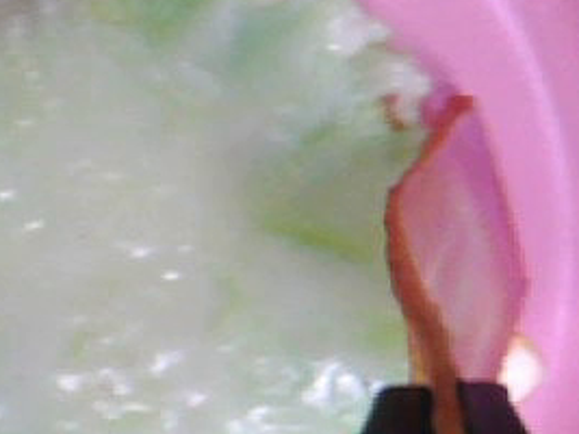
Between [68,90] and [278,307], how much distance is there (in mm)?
47

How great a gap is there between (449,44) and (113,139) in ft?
0.227

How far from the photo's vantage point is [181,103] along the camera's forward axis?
0.172 meters

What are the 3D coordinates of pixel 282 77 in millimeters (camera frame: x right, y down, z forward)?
(-1, -23, 176)

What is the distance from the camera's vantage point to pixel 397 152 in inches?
7.10

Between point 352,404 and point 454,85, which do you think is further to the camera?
point 454,85

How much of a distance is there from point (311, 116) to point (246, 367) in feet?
0.139

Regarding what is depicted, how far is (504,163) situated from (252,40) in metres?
0.061

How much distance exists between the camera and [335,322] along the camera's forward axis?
17.9cm

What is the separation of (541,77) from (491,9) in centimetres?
1.7

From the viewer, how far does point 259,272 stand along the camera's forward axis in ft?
0.577

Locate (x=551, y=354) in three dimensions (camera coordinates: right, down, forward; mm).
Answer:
(53, 28, 214)

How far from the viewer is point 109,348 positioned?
0.562 ft

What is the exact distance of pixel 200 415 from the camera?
176mm

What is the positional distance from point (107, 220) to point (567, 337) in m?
0.098

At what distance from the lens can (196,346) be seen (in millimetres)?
174

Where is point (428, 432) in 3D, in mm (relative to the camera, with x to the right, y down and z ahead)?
(13, 21, 103)

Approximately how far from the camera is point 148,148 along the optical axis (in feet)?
0.563

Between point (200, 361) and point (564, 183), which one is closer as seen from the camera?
point (200, 361)

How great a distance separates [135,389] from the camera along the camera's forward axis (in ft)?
0.568
